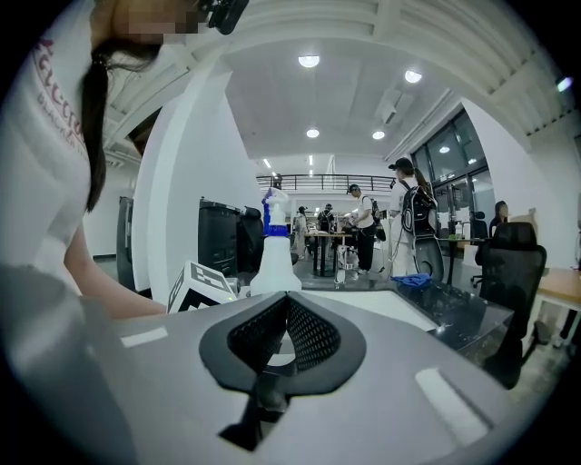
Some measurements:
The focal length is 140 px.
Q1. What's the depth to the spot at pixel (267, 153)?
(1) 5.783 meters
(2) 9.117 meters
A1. 1

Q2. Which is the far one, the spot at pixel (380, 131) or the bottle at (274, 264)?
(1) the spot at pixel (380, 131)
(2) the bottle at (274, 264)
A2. 1

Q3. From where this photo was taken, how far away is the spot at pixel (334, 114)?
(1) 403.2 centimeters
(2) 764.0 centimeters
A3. 1

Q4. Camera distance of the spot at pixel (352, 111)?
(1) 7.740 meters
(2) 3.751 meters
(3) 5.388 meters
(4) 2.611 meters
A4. 2

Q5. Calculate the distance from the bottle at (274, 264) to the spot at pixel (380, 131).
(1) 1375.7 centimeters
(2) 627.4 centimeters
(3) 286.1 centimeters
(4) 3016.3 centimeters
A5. 2

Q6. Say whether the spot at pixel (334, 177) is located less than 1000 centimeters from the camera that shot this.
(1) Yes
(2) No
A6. 1

